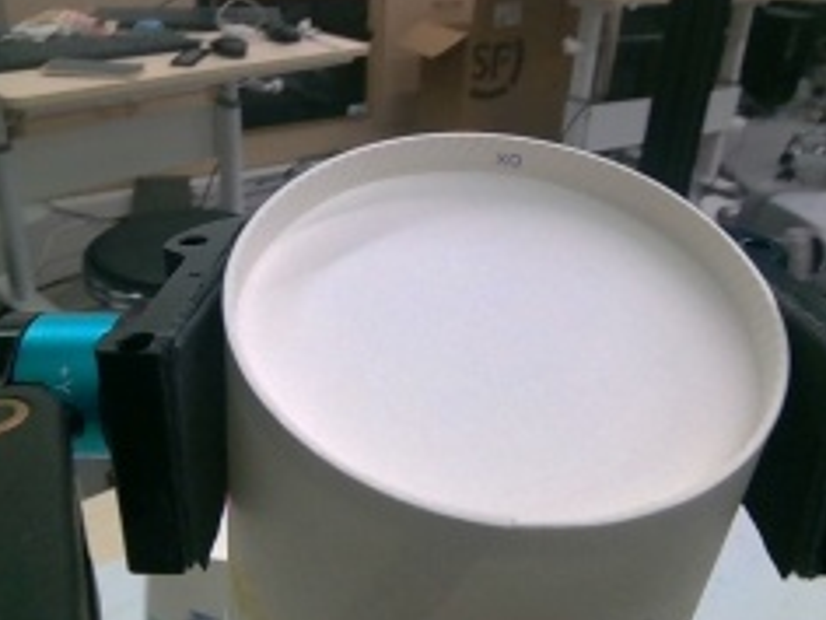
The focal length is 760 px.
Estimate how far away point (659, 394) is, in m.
0.078
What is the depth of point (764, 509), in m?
0.089
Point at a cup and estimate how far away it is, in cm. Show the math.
Location: (498, 373)
Edges: (229, 409), (778, 409)
Size in pixels = 778 − 229 = 549 px
Physical size ≈ 5.4 cm
Depth = focal length × physical size ÷ size in pixels = 760 × 5.4 ÷ 549 = 7.5 cm
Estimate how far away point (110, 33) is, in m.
1.569
